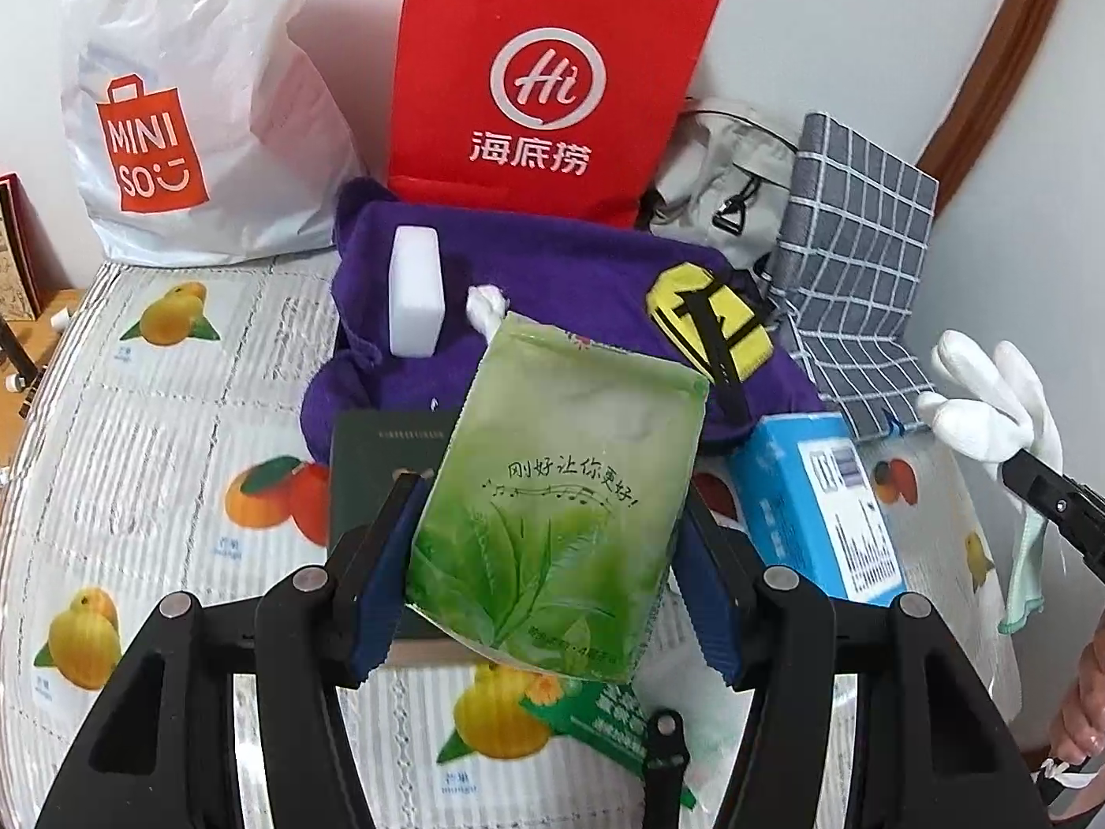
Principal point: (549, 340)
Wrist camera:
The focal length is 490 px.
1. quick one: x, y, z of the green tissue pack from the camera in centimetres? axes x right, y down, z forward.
(0.0, 3.6, 9.6)
